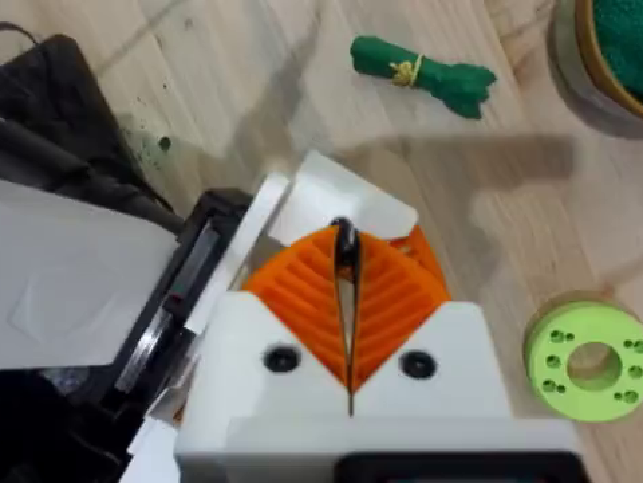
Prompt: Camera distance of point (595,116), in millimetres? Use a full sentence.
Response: Point (595,116) lies at roughly 341 millimetres from the camera.

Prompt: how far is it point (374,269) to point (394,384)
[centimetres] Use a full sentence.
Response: distance from point (374,269) to point (394,384) is roughly 5.1 centimetres

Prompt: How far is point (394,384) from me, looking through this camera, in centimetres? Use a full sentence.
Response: The depth of point (394,384) is 10.9 centimetres.

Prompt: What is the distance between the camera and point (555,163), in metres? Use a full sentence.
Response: The estimated depth of point (555,163) from the camera is 0.350 metres.

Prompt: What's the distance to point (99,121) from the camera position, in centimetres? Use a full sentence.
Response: Point (99,121) lies at roughly 39.1 centimetres from the camera.

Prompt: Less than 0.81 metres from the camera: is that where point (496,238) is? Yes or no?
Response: yes

